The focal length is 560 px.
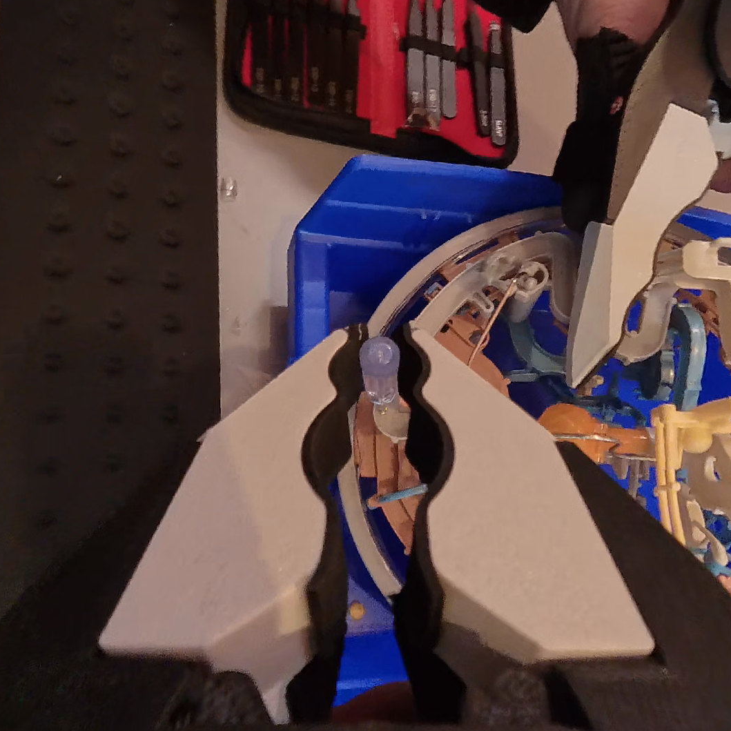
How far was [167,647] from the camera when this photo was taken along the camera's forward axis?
63 millimetres

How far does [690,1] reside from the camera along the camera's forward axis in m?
0.171

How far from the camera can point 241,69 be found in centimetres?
32.3

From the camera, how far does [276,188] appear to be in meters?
0.321

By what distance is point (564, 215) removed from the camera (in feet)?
0.724

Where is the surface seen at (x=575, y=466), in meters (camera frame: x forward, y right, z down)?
(0.088, 0.034, 0.017)

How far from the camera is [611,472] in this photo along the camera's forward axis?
0.230 metres

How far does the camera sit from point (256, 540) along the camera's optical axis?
75mm

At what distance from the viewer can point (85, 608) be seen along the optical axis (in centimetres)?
6.7

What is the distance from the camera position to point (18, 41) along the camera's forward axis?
0.894 feet
